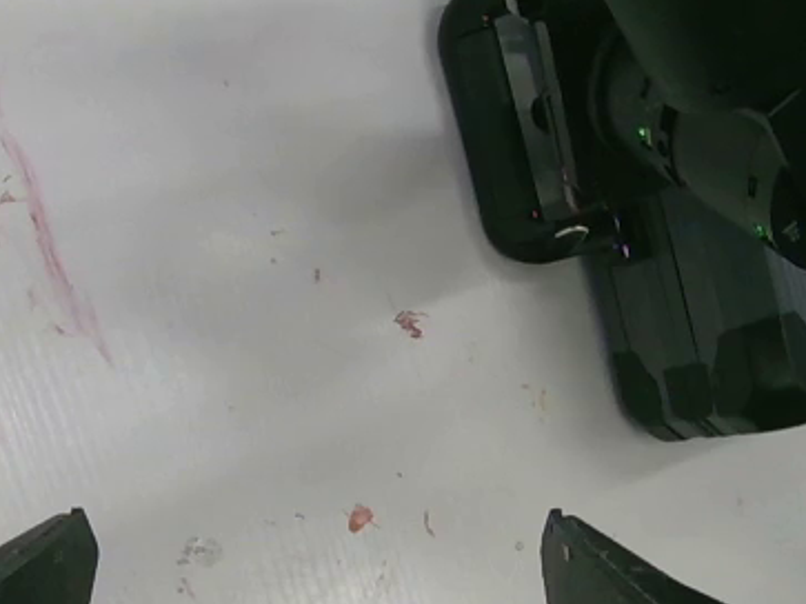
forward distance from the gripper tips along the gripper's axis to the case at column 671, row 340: 20.8 cm
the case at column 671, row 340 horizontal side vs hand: Right
